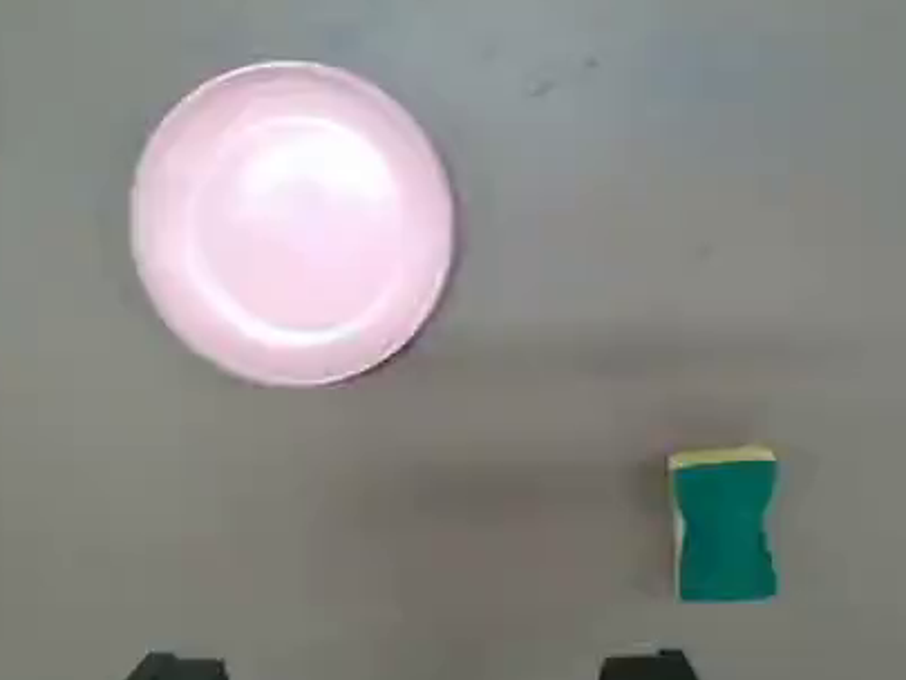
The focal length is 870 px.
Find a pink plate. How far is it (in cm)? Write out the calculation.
Position in the image: (294, 222)
Opposite edges: (130, 224), (455, 224)
Size in pixels = 455 - 130 = 325 px
True size: about 20.4 cm
Distance from the camera = focal length * true size / size in pixels = 870 * 20.4 / 325 = 54.6 cm
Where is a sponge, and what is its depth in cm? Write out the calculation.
Position in the image: (725, 520)
Opposite edges: (722, 448), (722, 602)
Size in pixels = 602 - 448 = 154 px
True size: about 10.5 cm
Distance from the camera = focal length * true size / size in pixels = 870 * 10.5 / 154 = 59.3 cm
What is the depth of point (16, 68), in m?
0.540
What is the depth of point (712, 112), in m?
0.540
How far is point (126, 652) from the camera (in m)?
0.641
